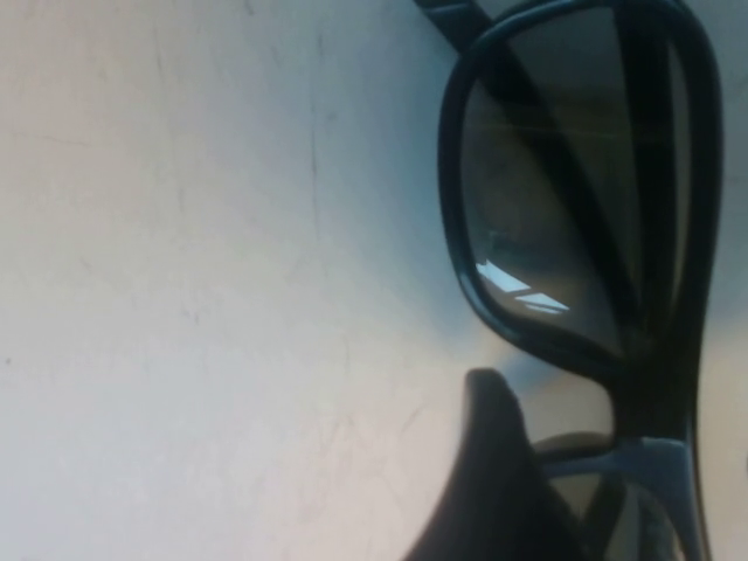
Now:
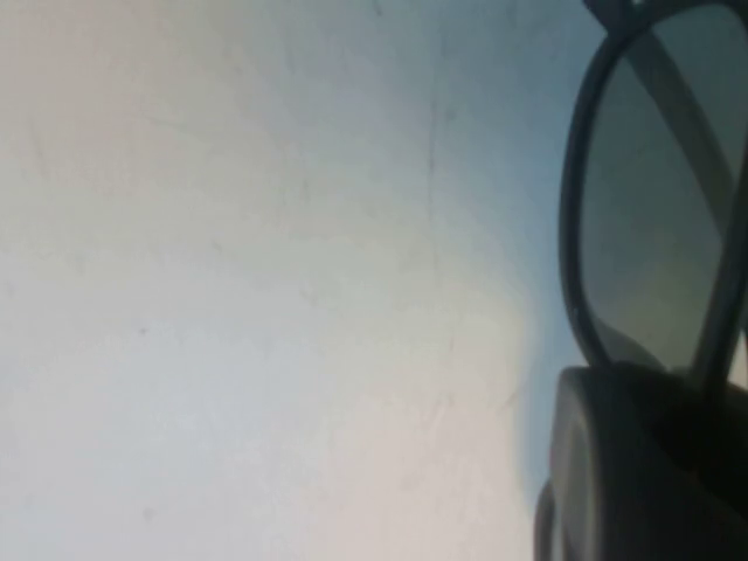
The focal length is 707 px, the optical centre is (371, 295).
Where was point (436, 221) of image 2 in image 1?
[328, 227]
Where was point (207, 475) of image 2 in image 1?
[108, 503]
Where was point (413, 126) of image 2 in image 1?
[296, 130]
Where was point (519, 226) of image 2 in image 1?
[413, 228]
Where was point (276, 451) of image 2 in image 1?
[180, 474]
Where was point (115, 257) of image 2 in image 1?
out of view
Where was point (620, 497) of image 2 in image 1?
on the gripper
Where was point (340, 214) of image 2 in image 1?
[229, 223]
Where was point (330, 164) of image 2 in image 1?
[213, 172]
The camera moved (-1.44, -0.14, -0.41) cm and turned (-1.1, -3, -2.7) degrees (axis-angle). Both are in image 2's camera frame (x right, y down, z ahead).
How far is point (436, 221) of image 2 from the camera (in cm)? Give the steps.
Match in image 1: (328, 227)
Lens distortion: small
Without the rotation = (328, 227) rotated by (1.1, 3, 2.7) degrees = (369, 212)
Shift in x = 369 − 436 = -67 px
Pixels from centre = 369 − 371 = -2 px
Depth = (focal length × move right − pixels from centre × move ahead) / shift = (707 × (-1.44) − (-2) × (-0.41)) / (-67) = (-1018.08 − 0.82) / (-67) = -1018.9 / (-67) = 15.2 cm
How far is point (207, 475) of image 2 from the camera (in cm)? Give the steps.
Match in image 1: (108, 503)
Lens distortion: small
Without the rotation = (108, 503) rotated by (1.1, 3, 2.7) degrees = (142, 473)
Shift in x = 142 − 207 = -65 px
Pixels from centre = 142 − 371 = -229 px
Depth = (focal length × move right − pixels from centre × move ahead) / shift = (707 × (-1.44) − (-229) × (-0.41)) / (-65) = (-1018.08 − 93.89) / (-65) = -1111.97 / (-65) = 17.1 cm
